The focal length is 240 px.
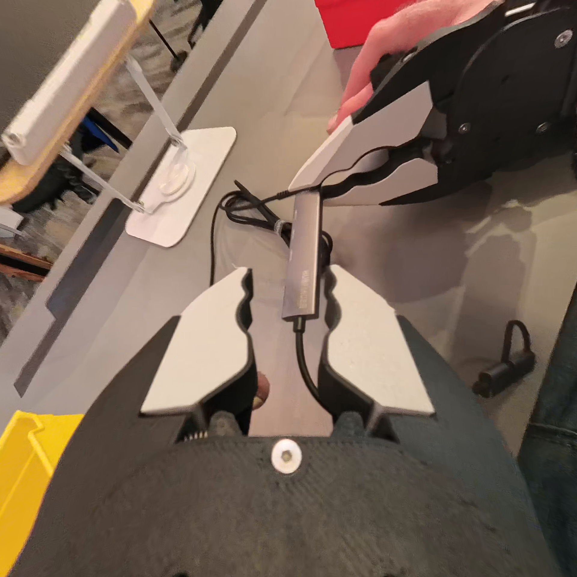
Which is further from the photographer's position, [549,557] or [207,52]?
[207,52]

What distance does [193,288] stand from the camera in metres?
0.319

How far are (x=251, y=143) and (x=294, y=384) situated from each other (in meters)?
0.349

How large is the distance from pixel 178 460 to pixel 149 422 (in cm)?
1.6

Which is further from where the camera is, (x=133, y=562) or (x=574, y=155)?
(x=574, y=155)

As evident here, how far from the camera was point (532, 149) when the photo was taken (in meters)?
0.147

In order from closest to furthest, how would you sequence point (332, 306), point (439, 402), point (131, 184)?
point (439, 402) < point (332, 306) < point (131, 184)

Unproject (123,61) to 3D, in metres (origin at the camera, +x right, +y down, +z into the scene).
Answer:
(-0.203, -0.279, 0.298)

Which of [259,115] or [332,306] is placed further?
[259,115]

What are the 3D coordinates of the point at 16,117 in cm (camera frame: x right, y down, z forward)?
(-26.7, -16.8, 23.7)

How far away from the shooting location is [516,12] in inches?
4.43

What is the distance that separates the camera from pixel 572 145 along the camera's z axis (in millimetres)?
181

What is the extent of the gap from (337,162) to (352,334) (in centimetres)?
12.9

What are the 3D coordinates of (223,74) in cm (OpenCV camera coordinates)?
(-13.0, -42.9, 48.5)

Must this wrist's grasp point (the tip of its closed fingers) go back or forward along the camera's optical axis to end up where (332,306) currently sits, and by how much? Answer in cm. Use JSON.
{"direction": "back", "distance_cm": 4.4}

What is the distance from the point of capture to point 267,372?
23.6cm

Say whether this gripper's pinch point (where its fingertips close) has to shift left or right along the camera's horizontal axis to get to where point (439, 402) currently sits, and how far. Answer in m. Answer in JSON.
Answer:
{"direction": "right", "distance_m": 0.039}

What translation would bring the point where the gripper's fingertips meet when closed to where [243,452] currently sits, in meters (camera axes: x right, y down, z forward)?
(-0.010, 0.044, -0.093)

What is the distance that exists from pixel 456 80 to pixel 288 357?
22.2cm

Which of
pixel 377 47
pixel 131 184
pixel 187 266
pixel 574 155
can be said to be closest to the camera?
pixel 574 155

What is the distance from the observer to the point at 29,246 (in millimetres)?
2583

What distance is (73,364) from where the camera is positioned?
37.5 centimetres

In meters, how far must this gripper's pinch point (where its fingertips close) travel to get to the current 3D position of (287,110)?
0.333

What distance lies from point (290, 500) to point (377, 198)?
0.186 meters

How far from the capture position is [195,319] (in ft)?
0.293

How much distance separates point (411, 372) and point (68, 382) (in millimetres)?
485

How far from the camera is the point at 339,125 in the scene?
15.8 cm
